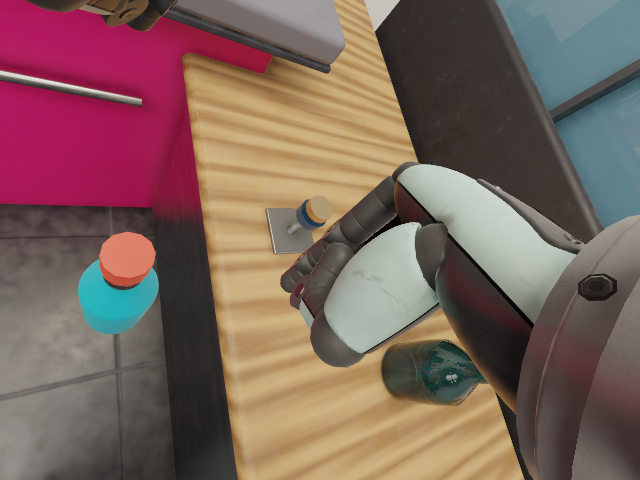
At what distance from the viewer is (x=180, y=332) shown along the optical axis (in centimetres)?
83.7

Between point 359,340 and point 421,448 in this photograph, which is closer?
point 359,340

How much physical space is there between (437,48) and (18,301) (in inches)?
55.65

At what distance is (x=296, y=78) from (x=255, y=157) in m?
0.278

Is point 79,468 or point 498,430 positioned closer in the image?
point 498,430

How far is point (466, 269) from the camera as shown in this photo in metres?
0.064

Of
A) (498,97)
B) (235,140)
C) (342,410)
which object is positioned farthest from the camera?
(498,97)

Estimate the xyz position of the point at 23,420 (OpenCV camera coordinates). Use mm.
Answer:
(-783, 477, 825)

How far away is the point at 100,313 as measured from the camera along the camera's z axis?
0.916 ft

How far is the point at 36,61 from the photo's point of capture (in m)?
0.553

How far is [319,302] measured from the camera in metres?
0.106

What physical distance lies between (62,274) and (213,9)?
0.932 metres

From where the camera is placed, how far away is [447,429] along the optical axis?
0.641m

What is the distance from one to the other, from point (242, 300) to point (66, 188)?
817mm

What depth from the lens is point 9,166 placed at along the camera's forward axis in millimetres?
793

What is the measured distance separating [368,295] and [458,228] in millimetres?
27

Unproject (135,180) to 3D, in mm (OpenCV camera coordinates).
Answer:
(-577, -186, 978)

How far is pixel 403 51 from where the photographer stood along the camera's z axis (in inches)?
39.78

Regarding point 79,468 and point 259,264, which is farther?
point 79,468

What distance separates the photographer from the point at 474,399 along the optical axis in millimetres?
716

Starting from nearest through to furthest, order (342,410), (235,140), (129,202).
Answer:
(342,410) → (235,140) → (129,202)

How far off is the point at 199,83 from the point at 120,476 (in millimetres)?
1072

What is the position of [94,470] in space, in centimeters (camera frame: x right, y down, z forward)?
(-62.6, 63.9, 86.7)
